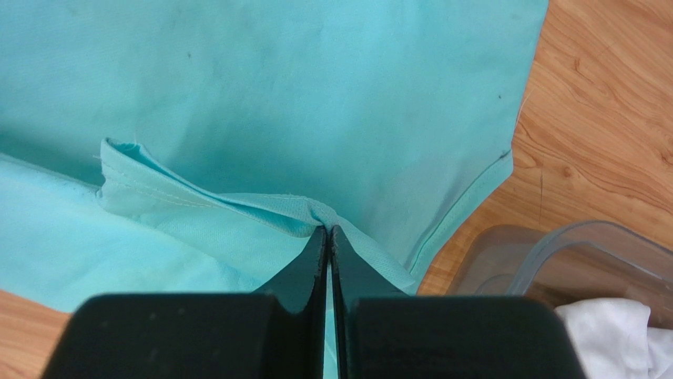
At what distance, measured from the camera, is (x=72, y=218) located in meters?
0.201

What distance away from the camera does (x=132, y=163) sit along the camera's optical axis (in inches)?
6.94

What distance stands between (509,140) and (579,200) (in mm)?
91

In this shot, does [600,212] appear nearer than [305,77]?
No

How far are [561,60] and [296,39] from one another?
7.84 inches

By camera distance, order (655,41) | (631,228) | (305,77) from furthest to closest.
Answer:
(631,228) → (655,41) → (305,77)

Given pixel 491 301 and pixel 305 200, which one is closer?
pixel 491 301

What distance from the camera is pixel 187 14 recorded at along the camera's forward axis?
0.659 ft

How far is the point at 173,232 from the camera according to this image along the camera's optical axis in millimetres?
196

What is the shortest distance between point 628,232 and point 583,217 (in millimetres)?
117

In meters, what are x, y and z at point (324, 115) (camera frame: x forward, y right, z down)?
(0.228, -0.006, -0.049)

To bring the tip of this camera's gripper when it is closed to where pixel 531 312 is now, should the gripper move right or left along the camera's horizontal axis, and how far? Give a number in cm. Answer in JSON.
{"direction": "right", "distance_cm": 2.0}

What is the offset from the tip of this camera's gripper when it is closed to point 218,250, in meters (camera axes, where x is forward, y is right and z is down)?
(0.049, -0.066, 0.019)

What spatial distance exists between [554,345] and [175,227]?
7.83 inches

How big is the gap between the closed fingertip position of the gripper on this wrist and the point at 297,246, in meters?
0.055

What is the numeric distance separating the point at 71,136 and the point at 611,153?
39.6 cm

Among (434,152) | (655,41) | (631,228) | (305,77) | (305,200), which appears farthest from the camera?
(631,228)

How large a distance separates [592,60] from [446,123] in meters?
0.130

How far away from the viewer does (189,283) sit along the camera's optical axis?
8.77 inches

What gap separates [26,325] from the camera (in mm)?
219

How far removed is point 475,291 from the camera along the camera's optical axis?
0.879ft

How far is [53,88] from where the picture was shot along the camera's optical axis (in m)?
0.196

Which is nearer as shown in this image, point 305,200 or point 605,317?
point 305,200

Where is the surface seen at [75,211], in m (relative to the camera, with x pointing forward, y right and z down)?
(0.200, -0.153, 0.014)

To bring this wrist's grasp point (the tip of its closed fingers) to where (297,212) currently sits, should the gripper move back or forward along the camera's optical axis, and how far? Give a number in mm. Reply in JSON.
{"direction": "forward", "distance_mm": 31}

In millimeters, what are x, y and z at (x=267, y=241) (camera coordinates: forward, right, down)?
(197, -38, 31)

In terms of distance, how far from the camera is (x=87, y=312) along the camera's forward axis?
3.2 cm
